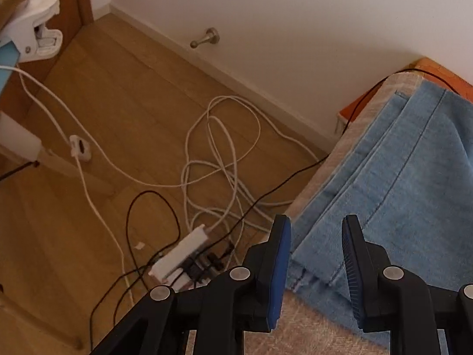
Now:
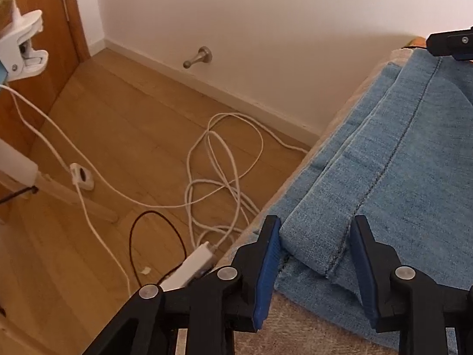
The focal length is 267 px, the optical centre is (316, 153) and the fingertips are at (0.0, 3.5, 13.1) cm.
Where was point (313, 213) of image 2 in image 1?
[324, 236]
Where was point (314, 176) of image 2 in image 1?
[326, 201]
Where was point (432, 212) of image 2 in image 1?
[415, 239]
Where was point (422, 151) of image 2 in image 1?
[415, 185]
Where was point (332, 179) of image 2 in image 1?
[341, 207]
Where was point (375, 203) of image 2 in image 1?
[373, 229]
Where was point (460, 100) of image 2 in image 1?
[454, 142]
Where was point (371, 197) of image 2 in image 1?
[371, 223]
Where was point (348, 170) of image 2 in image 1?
[355, 199]
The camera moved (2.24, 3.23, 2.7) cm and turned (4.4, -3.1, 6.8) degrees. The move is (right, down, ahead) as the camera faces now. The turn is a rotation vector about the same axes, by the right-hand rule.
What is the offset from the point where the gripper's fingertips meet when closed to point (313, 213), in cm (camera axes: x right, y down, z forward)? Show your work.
Same point in image 1: (324, 236)
Lens distortion: small
Without the rotation = (324, 236) rotated by (-4.4, 3.1, -6.8) degrees = (350, 257)
Parallax in y = 257 - 213 = 44 px
Pixels from centre = 257 - 153 = 104 px
Depth = (focal length · move down - pixels from centre · move ahead) / parallax = (267 · 3.23 - 104 · 2.7) / 44 = (862.41 - 280.8) / 44 = 581.61 / 44 = 13.2 cm
Right of the camera = (x - centre x) · depth / focal length = (313 - 316) · 13.2 / 267 = -0.1 cm
Down from the camera = (y - centre y) · depth / focal length = (213 - 153) · 13.2 / 267 = 3.0 cm
Offset = (right, down, depth) - fingertips = (-0.1, 3.0, 13.2) - (0.0, 3.5, 13.1) = (-0.1, -0.5, 0.1) cm
Between the fingers? yes
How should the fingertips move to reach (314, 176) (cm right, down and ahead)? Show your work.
Same point in image 1: (326, 201)
Lens distortion: small
Without the rotation = (326, 201) rotated by (-4.4, 3.1, -6.8) degrees = (348, 220)
Parallax in y = 220 - 176 = 44 px
Pixels from centre = 220 - 153 = 67 px
Depth = (focal length · move down - pixels from centre · move ahead) / parallax = (267 · 3.23 - 67 · 2.7) / 44 = (862.41 - 180.9) / 44 = 681.51 / 44 = 15.5 cm
Right of the camera = (x - centre x) · depth / focal length = (314 - 316) · 15.5 / 267 = -0.1 cm
Down from the camera = (y - centre y) · depth / focal length = (176 - 153) · 15.5 / 267 = 1.3 cm
Offset = (right, down, depth) - fingertips = (-0.1, 1.3, 15.5) - (0.0, 3.5, 13.1) = (-0.1, -2.2, 2.4) cm
Between the fingers? no
